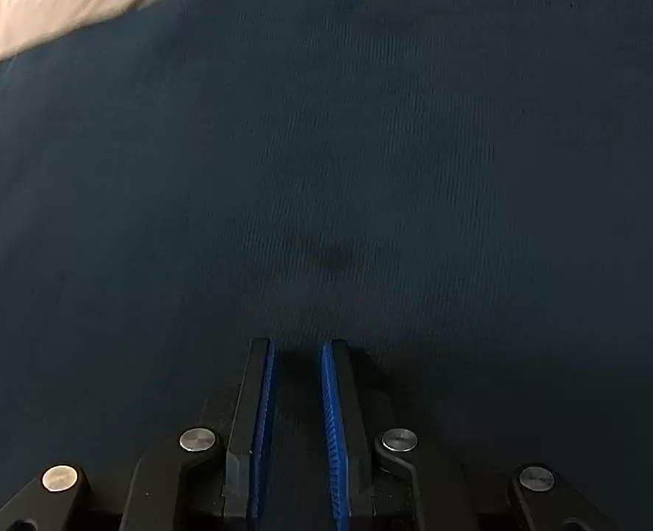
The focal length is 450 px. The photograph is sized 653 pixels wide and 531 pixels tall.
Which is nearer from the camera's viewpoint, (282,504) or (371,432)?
(371,432)

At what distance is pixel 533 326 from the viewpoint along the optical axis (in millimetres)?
116

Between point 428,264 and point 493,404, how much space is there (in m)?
0.04

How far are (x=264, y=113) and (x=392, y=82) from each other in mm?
43

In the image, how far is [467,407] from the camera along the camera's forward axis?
0.12 m

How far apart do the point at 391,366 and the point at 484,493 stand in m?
0.05

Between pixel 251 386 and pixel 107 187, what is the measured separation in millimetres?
103

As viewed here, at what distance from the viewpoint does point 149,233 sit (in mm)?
153

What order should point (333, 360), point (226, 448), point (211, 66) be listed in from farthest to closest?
point (211, 66)
point (333, 360)
point (226, 448)

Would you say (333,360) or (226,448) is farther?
(333,360)

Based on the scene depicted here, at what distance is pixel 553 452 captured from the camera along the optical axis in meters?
0.11

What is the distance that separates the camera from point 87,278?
159mm

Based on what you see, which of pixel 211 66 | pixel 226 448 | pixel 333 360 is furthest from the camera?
pixel 211 66

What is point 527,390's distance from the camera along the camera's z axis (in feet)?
0.37

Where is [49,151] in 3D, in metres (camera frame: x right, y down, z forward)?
(-0.119, -0.048, 0.171)

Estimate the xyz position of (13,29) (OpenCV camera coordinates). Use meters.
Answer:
(-0.179, -0.133, 0.199)

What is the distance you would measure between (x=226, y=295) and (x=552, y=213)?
0.10m

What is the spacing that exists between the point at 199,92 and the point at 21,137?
10.0 centimetres

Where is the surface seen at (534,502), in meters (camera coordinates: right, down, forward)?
(0.035, 0.040, 0.066)

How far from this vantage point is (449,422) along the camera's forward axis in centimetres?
11.8

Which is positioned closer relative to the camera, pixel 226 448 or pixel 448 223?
pixel 226 448

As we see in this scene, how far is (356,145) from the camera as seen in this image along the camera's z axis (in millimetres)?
137

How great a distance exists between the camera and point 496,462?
11.2 cm
